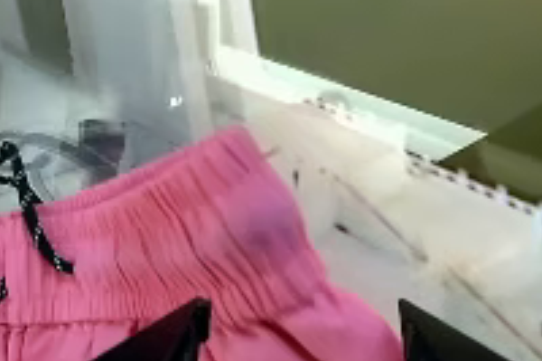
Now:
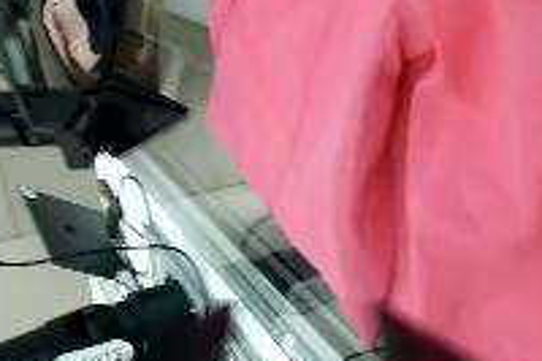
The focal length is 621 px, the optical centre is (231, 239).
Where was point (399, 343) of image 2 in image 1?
on the gripper
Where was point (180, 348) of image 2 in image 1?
on the gripper
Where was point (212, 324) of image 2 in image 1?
on the gripper
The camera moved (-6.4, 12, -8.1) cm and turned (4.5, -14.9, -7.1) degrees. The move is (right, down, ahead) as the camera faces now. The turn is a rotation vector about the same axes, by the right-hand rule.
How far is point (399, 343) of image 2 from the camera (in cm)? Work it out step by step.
In image 1: it moves with the camera, so can't triangulate
Depth ~ 13.7 cm
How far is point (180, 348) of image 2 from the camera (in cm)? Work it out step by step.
In image 1: it moves with the camera, so can't triangulate
Depth ~ 13.3 cm
